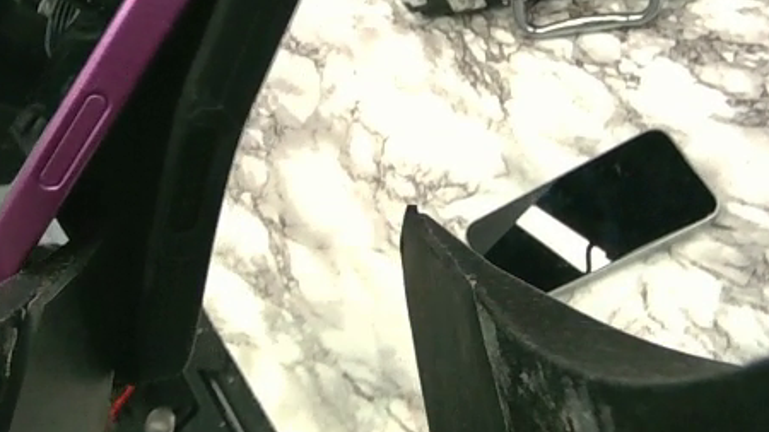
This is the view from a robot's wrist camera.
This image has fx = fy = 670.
(1) How far from the camera would you say the bare black phone at (593, 212) is? Round it.
Solution: Roughly 42 centimetres
(2) Align with the bare black phone at (593, 212): left or right?
Solution: Right
